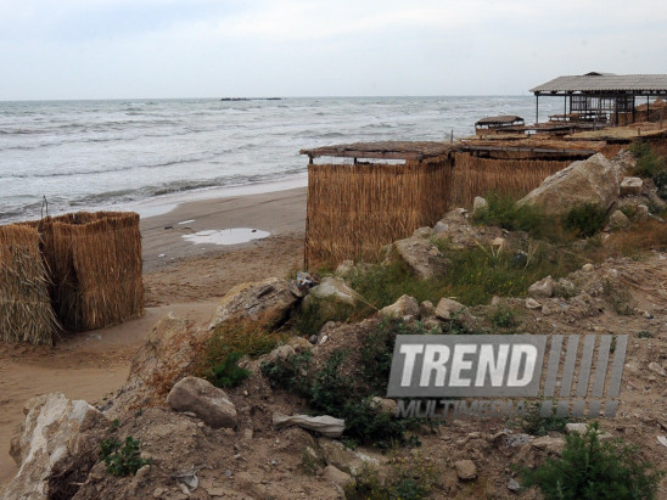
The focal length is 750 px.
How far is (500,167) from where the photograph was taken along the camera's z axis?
10.1 metres

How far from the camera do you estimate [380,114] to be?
66685mm

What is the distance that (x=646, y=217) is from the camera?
30.6 feet

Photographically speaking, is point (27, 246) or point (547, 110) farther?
point (547, 110)

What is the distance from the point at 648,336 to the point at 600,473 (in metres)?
2.86

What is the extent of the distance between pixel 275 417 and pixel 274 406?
16 cm

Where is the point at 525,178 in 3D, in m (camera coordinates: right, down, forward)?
(2.59, -0.97, 10.04)

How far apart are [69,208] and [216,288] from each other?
9.25 m

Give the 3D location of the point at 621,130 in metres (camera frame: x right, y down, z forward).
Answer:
(5.03, -2.08, 12.95)

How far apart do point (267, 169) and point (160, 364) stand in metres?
22.7

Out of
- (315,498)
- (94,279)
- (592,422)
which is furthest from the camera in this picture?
(94,279)

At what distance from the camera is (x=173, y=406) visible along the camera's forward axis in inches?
161

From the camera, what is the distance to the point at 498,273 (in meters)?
7.16

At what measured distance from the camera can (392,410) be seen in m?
4.57

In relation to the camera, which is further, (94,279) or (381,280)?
(94,279)

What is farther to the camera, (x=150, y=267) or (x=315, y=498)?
(x=150, y=267)

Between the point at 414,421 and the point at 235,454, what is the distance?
1.22m

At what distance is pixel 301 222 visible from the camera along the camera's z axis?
16132 mm

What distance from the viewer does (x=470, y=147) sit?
34.7 feet

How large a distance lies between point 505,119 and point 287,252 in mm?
13055

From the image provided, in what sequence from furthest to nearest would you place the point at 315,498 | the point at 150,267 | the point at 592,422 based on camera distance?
1. the point at 150,267
2. the point at 592,422
3. the point at 315,498

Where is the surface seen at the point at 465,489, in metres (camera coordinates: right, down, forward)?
(0.71, 1.29, 4.02)

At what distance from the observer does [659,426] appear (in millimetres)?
4528
